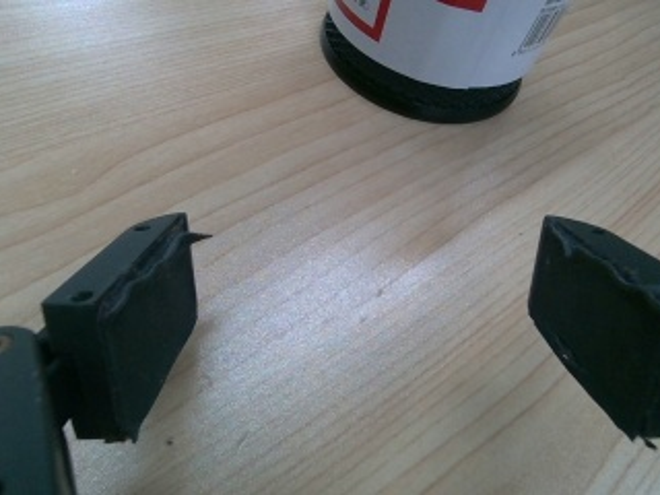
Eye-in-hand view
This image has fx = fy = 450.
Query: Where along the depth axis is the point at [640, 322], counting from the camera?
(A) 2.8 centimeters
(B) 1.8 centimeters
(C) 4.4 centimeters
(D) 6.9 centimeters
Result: D
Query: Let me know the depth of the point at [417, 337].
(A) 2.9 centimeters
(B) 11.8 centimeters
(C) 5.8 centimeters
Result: B
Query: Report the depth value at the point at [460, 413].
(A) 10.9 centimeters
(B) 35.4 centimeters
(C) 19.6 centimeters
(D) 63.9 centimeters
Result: A
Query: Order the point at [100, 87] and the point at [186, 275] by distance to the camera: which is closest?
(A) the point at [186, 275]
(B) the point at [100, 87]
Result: A
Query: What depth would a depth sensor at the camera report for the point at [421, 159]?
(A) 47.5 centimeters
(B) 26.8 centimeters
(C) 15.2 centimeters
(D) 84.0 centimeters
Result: C
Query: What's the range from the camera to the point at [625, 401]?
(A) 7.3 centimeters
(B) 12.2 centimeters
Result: A
